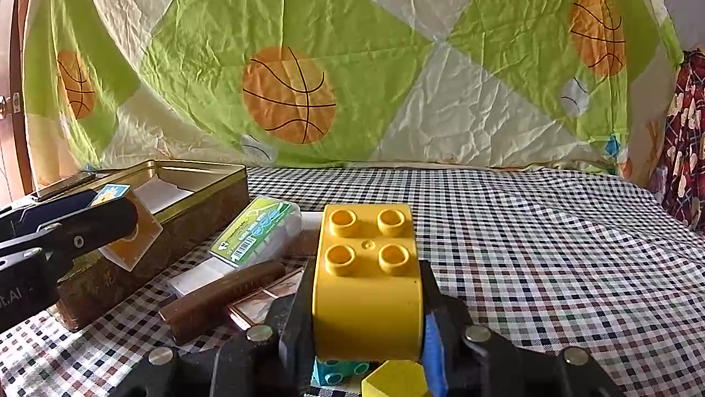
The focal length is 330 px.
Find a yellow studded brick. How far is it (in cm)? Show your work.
Position in the image: (369, 276)
Edge pixels: (314, 282), (421, 282)
Size in pixels = 421 - 314 = 107 px
True size ≈ 3.1 cm
Depth = focal length · true size / size in pixels = 330 · 3.1 / 107 = 9.6 cm
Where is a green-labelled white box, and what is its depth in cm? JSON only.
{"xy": [258, 231], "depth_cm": 25.5}
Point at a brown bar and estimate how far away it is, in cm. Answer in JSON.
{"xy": [222, 301], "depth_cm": 19.6}
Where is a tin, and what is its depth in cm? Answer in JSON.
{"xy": [165, 244], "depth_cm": 25.7}
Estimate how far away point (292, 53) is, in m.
0.48
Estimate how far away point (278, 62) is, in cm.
48.7
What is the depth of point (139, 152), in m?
0.56
